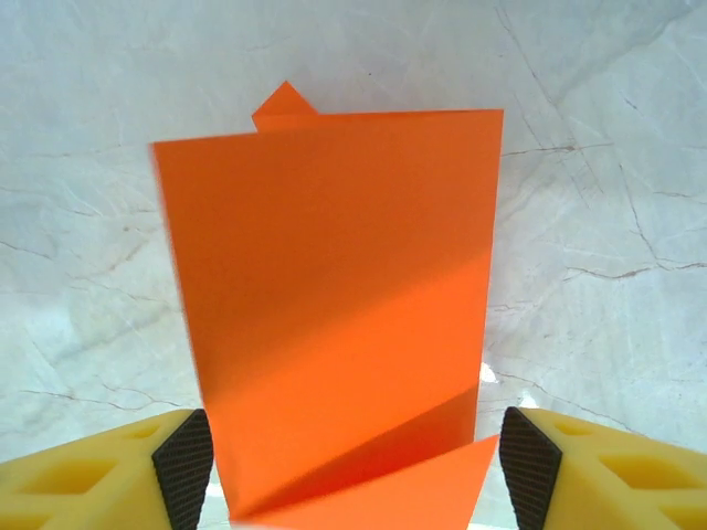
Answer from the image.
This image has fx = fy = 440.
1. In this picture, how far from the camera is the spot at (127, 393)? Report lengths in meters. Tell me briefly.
0.198 m from the camera.
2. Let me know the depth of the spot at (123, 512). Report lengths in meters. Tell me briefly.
It's 0.061 m away.
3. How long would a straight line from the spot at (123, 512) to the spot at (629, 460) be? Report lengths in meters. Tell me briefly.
It comes to 0.077 m.
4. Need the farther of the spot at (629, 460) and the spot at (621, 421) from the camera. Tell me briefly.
The spot at (621, 421) sits farther back.
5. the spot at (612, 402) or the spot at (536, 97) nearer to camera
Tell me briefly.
The spot at (536, 97) is nearer.
